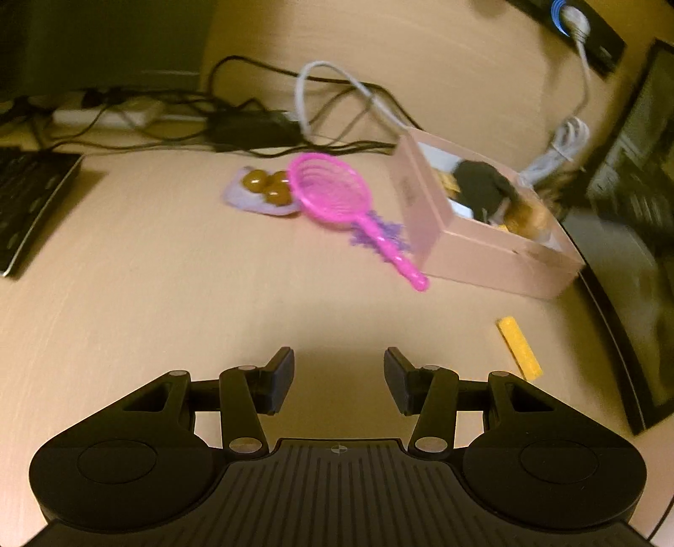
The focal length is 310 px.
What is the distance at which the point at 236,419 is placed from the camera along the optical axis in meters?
0.069

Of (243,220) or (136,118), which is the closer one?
(243,220)

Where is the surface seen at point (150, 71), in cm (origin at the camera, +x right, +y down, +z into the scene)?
(-16.9, -18.4, 20.0)

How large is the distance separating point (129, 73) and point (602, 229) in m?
0.592

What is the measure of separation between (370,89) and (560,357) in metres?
0.387

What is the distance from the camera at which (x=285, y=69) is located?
0.335m

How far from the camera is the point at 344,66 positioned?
0.336 m

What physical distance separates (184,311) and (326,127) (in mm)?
321

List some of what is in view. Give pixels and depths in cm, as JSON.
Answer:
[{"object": "pale wooden desk", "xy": [148, 272], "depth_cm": 19.3}, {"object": "bright pink plastic toy racket", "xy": [337, 197], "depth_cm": 28.0}, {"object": "pale pink cardboard box", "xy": [484, 257], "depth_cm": 25.7}]

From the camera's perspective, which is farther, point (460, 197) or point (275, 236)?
point (460, 197)

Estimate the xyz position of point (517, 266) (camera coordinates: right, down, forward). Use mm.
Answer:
(171, -10, 267)

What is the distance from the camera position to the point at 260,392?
0.095m

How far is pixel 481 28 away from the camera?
0.283m

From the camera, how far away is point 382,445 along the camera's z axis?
0.060 metres

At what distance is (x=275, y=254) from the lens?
240mm

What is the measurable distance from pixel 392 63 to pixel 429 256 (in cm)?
26.5

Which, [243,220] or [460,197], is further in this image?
[460,197]

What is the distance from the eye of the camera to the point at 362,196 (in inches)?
11.27
